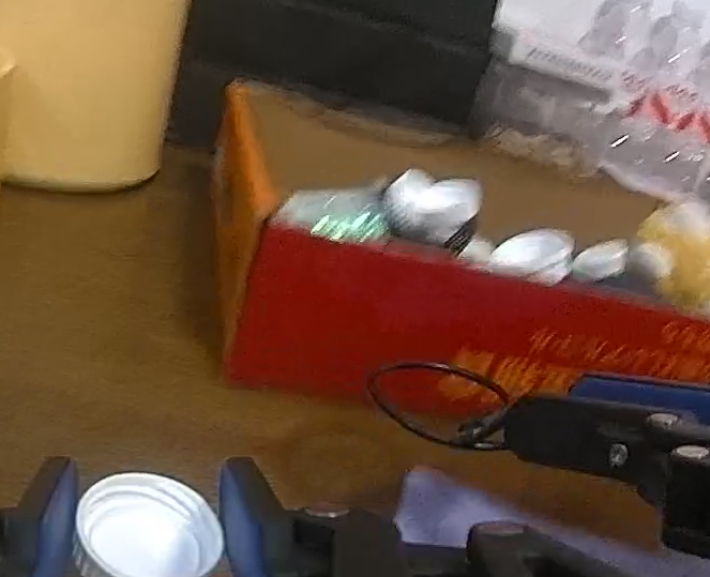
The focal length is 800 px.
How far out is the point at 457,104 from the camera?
605 mm

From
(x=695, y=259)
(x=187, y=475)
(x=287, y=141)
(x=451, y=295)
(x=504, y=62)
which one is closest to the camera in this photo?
(x=187, y=475)

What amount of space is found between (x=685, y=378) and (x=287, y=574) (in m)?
0.297

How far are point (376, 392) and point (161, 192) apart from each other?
8.83 inches

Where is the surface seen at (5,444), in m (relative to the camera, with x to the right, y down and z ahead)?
(-0.111, 0.052, 0.237)

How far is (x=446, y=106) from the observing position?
0.605m

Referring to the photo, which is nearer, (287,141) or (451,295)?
(451,295)

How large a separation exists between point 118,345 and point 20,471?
0.296ft

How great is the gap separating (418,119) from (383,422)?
0.342 m

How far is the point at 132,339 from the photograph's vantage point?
0.319 meters

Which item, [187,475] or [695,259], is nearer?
[187,475]

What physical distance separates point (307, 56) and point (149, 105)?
6.35 inches

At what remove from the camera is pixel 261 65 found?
576 mm

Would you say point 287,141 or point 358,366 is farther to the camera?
point 287,141

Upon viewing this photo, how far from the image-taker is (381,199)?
38.0 cm

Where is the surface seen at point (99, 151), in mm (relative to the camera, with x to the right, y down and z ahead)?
(-145, -79, 438)

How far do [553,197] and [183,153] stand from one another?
0.265m

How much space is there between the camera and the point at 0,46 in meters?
0.395

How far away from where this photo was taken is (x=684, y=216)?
0.417 metres

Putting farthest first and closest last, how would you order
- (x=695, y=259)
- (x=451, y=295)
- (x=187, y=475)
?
(x=695, y=259) → (x=451, y=295) → (x=187, y=475)

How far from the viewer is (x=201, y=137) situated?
588mm

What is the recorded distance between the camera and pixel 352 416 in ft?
1.037

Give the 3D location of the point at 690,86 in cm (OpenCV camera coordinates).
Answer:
(33.6, -18.9, 71.7)
